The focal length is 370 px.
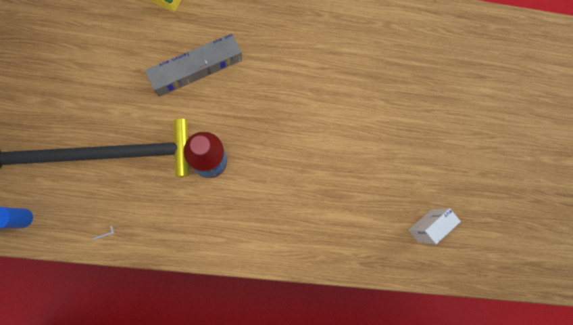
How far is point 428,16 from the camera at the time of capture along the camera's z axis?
844mm

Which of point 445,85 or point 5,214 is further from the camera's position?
point 445,85

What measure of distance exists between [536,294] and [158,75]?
2.874ft

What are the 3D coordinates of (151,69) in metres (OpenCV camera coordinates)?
(-0.259, -0.178, 0.716)

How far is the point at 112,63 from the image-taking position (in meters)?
0.751

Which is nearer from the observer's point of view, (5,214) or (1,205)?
(5,214)

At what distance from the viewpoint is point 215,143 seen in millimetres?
618

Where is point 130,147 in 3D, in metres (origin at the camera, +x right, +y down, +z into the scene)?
(-0.294, -0.029, 0.705)

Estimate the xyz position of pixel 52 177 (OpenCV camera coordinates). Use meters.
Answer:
(-0.441, 0.027, 0.705)

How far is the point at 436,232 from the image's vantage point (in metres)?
0.691

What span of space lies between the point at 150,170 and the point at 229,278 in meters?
0.865

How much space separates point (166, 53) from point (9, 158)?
1.136 feet

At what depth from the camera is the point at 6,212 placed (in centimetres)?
62.2

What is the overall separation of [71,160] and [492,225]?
84.7 cm

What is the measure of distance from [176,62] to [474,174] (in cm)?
65.3

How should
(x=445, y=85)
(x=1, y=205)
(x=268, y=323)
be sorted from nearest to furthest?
(x=1, y=205)
(x=445, y=85)
(x=268, y=323)

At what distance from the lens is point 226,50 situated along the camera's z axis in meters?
0.738

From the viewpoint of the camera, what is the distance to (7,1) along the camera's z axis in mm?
749

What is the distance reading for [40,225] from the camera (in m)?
0.689

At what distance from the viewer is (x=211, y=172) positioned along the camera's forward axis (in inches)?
26.42

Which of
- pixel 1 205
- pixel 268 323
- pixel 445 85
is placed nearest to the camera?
pixel 1 205

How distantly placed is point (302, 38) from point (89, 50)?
0.434 meters
